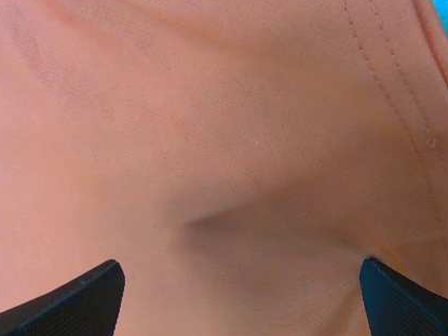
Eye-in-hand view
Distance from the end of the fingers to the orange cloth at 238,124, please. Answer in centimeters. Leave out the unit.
5

